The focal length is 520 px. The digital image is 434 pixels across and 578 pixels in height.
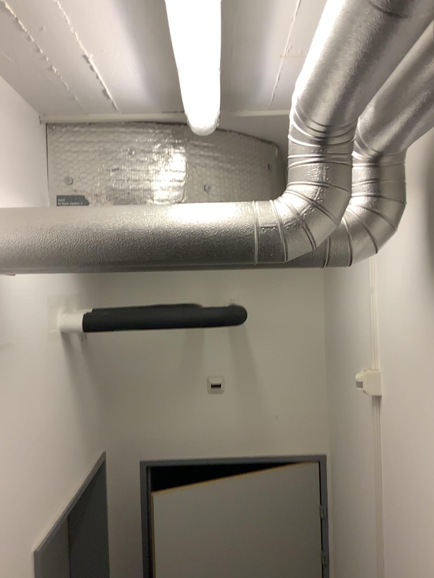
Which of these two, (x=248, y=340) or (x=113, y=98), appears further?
(x=248, y=340)

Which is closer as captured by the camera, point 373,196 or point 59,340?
point 373,196

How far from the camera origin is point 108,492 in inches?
107

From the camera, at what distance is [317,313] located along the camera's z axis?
111 inches

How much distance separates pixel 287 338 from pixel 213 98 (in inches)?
58.1

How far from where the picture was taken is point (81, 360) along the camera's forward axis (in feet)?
7.74

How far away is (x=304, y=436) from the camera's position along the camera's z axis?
2801mm

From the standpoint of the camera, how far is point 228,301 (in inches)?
110

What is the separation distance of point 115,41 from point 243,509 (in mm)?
2171

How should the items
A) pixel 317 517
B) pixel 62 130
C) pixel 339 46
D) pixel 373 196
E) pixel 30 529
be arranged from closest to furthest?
pixel 339 46, pixel 373 196, pixel 30 529, pixel 62 130, pixel 317 517

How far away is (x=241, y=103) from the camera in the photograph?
1.76 metres

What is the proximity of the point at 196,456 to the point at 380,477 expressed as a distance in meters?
1.21

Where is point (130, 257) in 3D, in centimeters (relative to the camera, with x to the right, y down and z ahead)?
(-20, -7, 120)

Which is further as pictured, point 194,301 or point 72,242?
point 194,301

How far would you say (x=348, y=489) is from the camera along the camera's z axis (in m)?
2.38

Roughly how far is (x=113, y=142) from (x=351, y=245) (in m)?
1.06

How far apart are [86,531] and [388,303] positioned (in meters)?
1.91

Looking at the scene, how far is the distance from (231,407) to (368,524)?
3.19 ft

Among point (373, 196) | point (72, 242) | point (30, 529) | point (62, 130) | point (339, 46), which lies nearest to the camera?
point (339, 46)

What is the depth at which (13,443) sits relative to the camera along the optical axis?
153 cm

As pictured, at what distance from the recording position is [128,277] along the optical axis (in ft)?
9.02

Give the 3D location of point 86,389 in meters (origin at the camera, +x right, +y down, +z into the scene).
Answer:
(-0.61, 0.47, 2.44)

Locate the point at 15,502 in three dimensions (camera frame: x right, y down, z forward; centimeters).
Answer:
(-60, 64, 155)
